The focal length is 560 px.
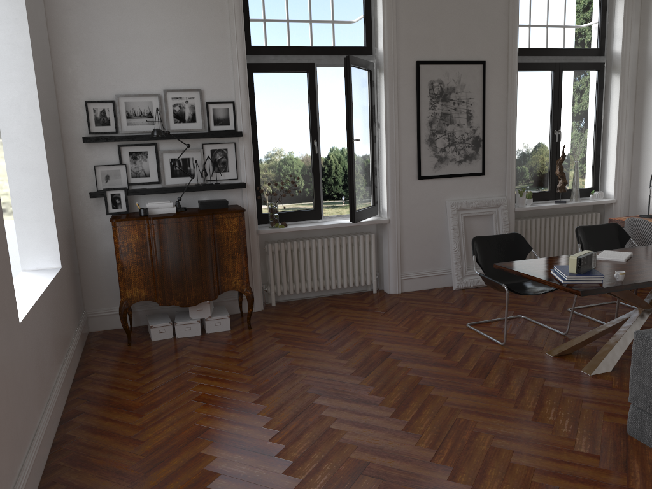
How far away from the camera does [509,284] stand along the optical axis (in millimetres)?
5245

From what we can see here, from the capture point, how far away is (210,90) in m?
5.74

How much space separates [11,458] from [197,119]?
3.83 metres

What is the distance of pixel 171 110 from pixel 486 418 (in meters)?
4.11

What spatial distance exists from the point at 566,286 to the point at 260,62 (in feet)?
13.0

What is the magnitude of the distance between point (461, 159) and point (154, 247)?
3698mm

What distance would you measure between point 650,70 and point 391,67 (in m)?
3.44

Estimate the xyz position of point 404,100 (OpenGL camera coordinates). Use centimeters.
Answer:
(89, 176, -639)

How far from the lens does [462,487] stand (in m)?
2.93

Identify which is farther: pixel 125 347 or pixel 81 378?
pixel 125 347

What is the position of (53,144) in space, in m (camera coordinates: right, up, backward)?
(-2.37, 0.98, -4.92)

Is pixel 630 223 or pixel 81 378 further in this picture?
pixel 630 223

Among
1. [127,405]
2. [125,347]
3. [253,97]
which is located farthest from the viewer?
[253,97]

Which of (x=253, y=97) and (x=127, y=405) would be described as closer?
(x=127, y=405)

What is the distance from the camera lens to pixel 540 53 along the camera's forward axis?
23.3 feet

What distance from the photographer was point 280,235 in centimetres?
662

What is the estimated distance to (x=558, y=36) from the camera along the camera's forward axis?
716 centimetres

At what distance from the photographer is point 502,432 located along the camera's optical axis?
3.46 m

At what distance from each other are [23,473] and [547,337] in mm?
4159

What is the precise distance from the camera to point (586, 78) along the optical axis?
24.2ft

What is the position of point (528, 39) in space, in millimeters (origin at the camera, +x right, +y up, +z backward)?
(2519, 2712, -7034)

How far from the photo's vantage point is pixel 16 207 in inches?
177

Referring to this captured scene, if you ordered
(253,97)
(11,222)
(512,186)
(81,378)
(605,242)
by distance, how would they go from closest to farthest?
(81,378) → (605,242) → (253,97) → (512,186) → (11,222)
